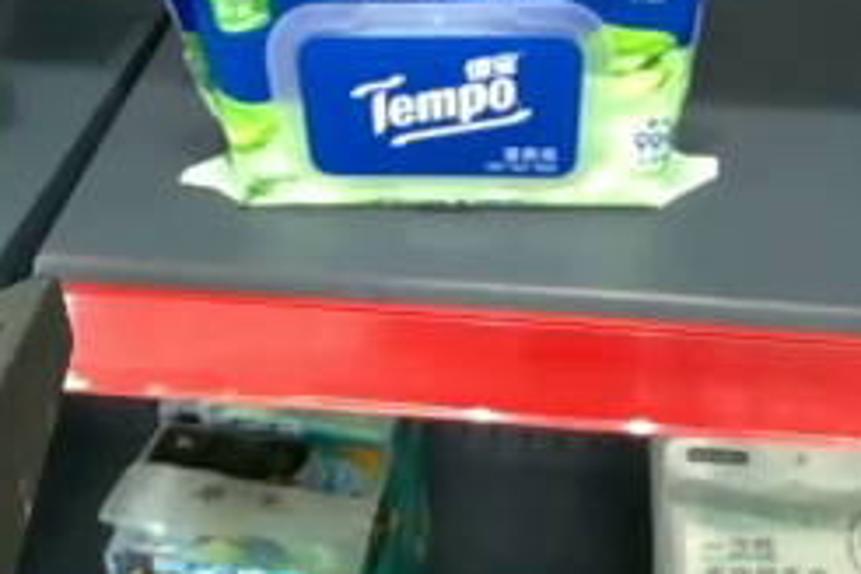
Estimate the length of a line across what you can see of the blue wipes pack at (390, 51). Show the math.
Physical size ≈ 17.7 cm
Opposite edges: (188, 53), (695, 50)
Size in pixels = √((695 − 188)² + (53 − 50)²) = 507 px
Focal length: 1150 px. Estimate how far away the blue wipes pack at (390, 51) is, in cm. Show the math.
Depth = focal length × physical size / size in pixels = 1150 × 17.7 / 507 = 40.1 cm
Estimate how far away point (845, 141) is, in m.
0.470
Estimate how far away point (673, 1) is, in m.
0.376
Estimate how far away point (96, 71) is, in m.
0.528
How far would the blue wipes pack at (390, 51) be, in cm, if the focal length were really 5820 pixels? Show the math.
Depth = focal length × physical size / size in pixels = 5820 × 17.7 / 507 = 203.2 cm
